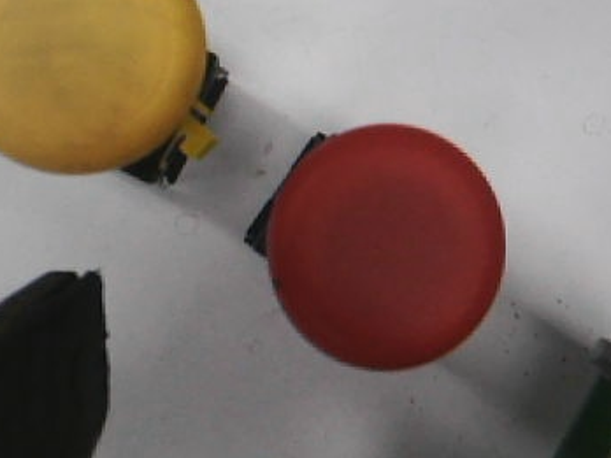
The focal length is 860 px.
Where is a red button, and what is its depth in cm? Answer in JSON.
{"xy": [387, 234], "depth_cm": 13.8}
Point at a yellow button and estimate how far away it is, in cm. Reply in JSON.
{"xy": [74, 32], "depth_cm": 13.2}
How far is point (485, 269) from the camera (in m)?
0.140
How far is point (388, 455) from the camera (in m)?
0.207
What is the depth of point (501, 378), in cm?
21.3
